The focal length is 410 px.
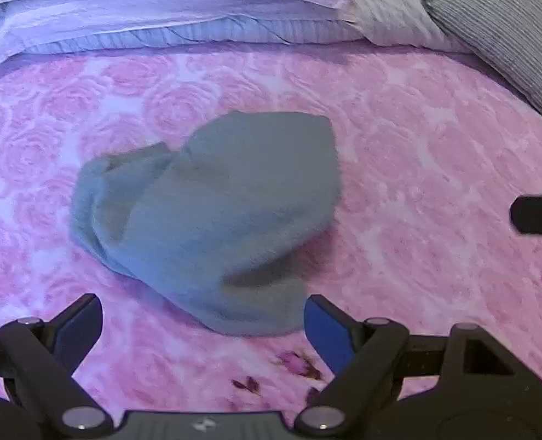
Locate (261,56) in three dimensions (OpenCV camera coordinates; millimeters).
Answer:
(-13, -334, 797)

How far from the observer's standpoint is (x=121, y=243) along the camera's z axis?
46.8 cm

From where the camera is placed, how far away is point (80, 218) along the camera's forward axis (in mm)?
539

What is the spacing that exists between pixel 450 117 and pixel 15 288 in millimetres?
842

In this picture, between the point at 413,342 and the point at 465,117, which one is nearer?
the point at 413,342

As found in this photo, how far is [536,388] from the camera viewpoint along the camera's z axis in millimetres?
66

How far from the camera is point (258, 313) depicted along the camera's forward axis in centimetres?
49.7

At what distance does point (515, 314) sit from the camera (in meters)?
0.57

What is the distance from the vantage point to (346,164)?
26.68 inches

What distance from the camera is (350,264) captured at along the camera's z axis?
58.0 centimetres

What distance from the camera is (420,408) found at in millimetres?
65

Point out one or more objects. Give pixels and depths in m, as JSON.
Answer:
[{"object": "grey pillow", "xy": [511, 14], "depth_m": 0.795}]

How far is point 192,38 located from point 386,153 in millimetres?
437

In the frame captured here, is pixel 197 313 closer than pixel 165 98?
Yes

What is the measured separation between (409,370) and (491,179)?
74.8 centimetres

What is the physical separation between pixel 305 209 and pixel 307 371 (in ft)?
0.66

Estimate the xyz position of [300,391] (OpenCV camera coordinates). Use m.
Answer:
(0.041, 0.210, 0.477)

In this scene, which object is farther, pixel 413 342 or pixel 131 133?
pixel 131 133
